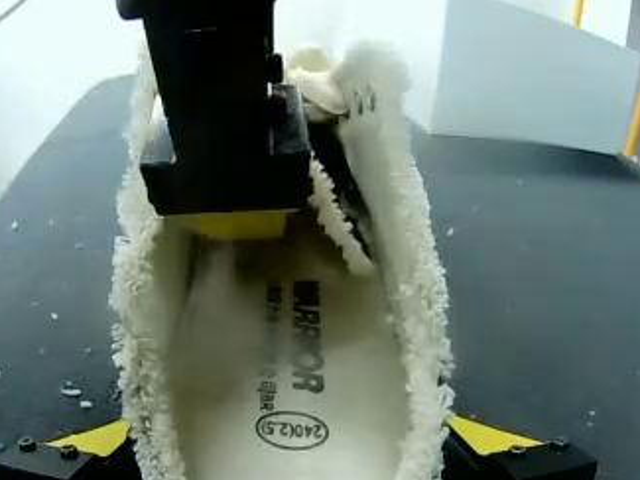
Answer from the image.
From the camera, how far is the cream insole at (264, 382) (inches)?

about 4.1 in

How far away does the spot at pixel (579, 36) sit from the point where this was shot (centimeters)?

about 33.7 cm

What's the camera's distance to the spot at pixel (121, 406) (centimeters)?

about 11.8 cm

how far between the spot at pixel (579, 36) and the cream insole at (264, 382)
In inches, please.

about 17.7 in

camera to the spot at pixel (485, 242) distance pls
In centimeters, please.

about 22.1 cm

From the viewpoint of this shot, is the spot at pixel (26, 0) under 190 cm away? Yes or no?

yes

